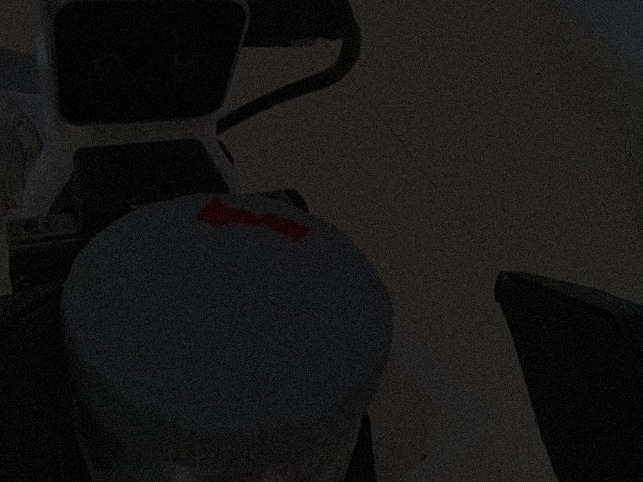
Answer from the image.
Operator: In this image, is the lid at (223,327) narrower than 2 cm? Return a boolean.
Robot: False
